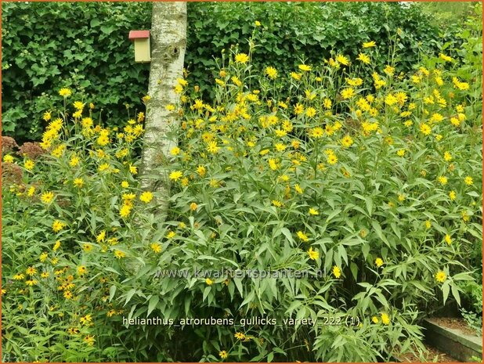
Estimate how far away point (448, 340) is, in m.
2.797
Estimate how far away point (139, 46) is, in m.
3.404
